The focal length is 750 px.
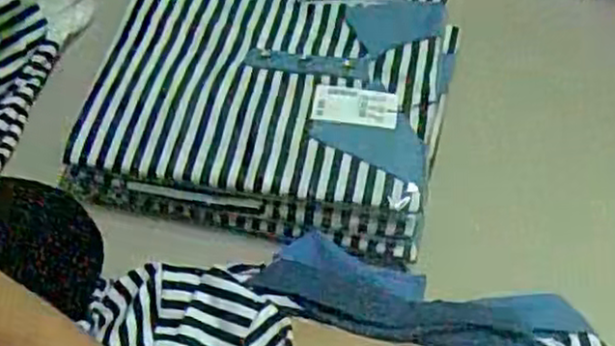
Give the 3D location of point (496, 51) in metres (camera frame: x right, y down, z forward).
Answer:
(0.201, -0.129, 0.796)

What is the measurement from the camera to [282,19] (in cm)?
66.6

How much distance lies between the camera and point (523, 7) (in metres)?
0.802

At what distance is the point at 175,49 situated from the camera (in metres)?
0.630

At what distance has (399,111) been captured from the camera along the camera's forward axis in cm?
58.8

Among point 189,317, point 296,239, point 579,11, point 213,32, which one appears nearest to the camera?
point 189,317

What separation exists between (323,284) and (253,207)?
0.081 meters

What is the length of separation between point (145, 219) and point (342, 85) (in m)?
0.193

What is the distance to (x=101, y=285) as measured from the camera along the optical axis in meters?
0.545

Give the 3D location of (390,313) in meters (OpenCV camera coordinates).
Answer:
(0.059, 0.100, 0.531)

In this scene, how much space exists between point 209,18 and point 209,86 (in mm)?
84

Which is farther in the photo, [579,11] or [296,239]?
[579,11]

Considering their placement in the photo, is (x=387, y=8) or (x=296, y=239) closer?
(x=296, y=239)

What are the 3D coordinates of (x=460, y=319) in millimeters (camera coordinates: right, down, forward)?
(108, 103, 525)

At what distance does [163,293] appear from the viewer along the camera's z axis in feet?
1.740

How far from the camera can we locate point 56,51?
680 mm

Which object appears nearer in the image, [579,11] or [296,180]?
[296,180]

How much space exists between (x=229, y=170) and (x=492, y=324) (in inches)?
8.80

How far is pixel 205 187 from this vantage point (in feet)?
1.851

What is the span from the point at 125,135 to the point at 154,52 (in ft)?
0.278

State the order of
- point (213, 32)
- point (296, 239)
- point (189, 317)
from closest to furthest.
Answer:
1. point (189, 317)
2. point (296, 239)
3. point (213, 32)

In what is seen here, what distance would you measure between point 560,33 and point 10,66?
1.783ft

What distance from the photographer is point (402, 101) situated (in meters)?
0.604
